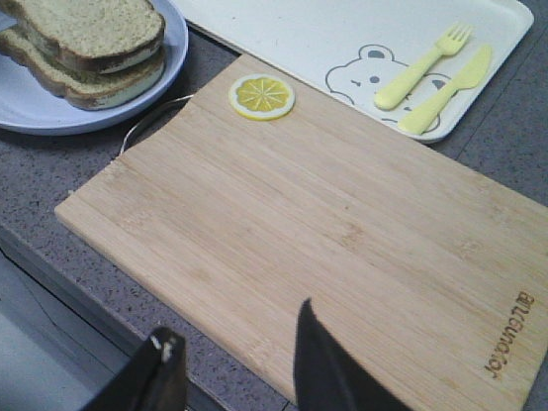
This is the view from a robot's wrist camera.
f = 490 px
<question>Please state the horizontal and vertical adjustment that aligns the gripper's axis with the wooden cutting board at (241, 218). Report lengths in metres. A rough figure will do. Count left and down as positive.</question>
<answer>-0.01, 0.05</answer>
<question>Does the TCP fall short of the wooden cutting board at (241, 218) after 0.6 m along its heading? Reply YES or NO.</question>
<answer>NO</answer>
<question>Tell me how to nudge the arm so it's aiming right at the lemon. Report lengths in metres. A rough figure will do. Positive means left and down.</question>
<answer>-0.02, -0.03</answer>
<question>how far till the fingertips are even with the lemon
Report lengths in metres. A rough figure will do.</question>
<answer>0.35</answer>
